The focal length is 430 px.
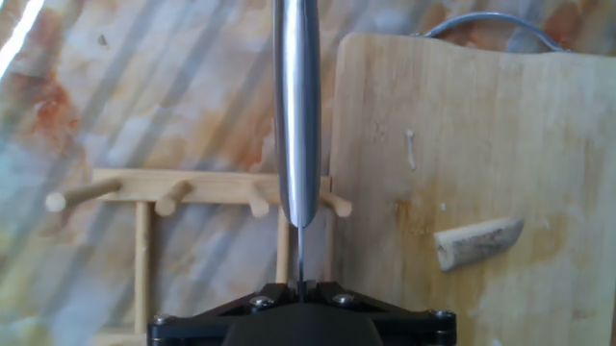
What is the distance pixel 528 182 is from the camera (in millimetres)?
329

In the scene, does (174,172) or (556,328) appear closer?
(174,172)

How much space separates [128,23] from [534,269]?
343 millimetres

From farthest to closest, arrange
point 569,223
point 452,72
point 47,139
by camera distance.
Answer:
point 569,223
point 452,72
point 47,139

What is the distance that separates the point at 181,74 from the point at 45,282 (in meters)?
0.17

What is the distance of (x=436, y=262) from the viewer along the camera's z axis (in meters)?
0.32

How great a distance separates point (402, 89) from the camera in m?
0.31

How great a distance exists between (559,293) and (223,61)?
1.014 ft

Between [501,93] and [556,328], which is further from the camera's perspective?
[556,328]

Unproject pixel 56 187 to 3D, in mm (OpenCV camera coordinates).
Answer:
(-168, 12, 289)

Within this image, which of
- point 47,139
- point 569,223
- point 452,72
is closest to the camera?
point 47,139

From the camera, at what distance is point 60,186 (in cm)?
28.9

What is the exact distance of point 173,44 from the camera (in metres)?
0.29

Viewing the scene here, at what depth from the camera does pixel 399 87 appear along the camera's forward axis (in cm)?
30.7

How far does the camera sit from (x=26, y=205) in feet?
0.94

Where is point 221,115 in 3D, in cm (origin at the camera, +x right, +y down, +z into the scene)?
(-6.2, -3.7, 30.4)

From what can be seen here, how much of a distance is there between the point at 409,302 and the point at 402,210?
68mm

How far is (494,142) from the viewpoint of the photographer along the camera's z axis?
32.2cm

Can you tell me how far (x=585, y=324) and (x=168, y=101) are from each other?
0.36 metres

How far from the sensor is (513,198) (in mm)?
328

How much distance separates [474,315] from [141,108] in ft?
0.94

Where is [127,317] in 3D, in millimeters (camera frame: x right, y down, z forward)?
(-127, 103, 303)

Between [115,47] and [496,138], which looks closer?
[115,47]
